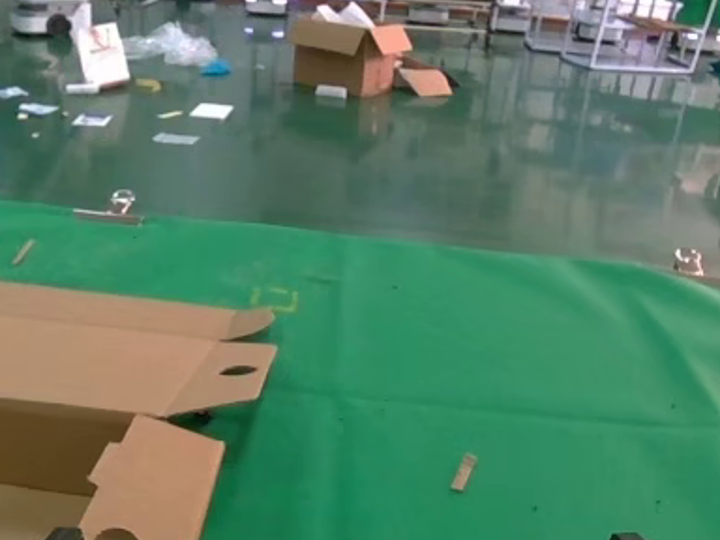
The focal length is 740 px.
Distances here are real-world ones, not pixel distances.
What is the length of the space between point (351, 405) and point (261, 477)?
0.093 meters

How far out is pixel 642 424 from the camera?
52.5cm

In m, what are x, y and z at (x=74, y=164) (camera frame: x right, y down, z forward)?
(-1.151, -0.426, 2.856)

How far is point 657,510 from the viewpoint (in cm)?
45.3

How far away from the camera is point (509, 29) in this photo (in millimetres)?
5581

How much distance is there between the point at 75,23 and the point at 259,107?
129.2cm

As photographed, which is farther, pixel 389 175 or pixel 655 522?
pixel 389 175

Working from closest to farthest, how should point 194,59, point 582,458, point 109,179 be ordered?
point 582,458 → point 109,179 → point 194,59

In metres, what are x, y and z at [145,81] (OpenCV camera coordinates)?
(-1.176, -1.031, 3.898)

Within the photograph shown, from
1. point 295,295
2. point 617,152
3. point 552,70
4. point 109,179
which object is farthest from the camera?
point 552,70

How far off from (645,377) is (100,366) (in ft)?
1.311

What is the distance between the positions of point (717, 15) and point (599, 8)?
2.512 feet

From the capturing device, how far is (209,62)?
4239 mm

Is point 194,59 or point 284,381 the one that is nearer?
point 284,381

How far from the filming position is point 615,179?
10.768 ft

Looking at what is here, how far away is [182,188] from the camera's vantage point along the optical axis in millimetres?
2774

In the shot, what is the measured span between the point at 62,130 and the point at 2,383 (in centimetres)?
306.9

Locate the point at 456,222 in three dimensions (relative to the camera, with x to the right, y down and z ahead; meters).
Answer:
(0.351, -0.179, 2.755)

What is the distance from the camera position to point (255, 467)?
0.443 m

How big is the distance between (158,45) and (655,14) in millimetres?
3469

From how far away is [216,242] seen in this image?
714 millimetres

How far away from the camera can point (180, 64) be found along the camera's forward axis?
4.242 m
